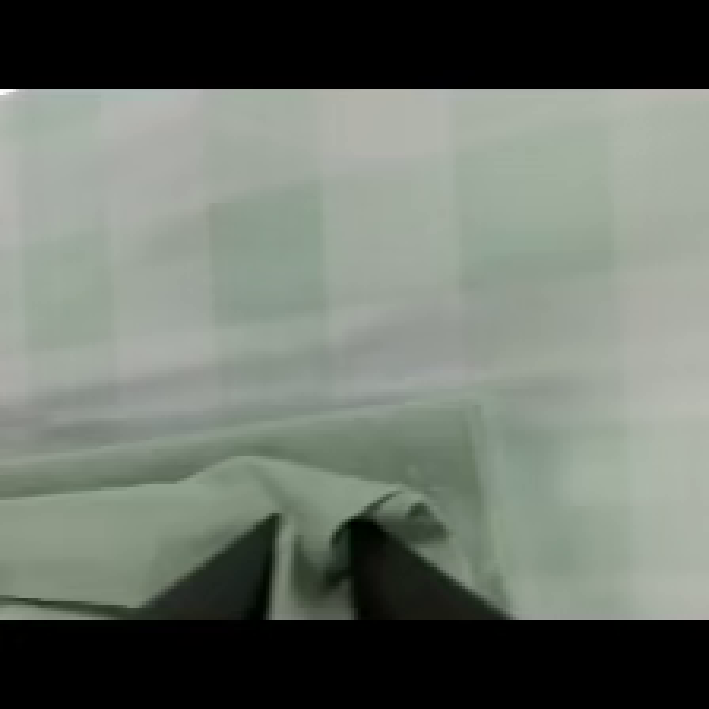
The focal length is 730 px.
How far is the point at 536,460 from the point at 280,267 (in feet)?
0.311

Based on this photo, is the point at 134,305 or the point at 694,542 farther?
the point at 134,305

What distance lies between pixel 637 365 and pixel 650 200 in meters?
0.042

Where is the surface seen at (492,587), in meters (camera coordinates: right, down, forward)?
(0.051, 0.053, 0.200)

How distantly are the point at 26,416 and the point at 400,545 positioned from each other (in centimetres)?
15.6

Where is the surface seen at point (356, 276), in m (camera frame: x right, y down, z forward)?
(0.014, -0.035, 0.214)

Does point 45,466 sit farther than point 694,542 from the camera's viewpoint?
Yes

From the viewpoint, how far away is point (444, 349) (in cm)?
20.4

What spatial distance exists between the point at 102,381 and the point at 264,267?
0.071 m

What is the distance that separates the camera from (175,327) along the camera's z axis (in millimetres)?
238

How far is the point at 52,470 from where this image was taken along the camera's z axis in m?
0.256

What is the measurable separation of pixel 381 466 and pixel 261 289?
2.61 inches

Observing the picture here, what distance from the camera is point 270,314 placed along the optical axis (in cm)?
22.5

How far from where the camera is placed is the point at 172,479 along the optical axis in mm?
238

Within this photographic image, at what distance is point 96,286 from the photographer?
251 millimetres

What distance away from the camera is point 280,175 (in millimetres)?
224

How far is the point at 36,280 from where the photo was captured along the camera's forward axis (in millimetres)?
262

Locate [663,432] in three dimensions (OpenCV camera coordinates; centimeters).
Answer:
(8.9, 0.9, 18.2)

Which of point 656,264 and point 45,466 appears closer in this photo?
point 656,264

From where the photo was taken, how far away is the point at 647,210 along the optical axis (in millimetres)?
185

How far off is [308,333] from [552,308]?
2.76 inches
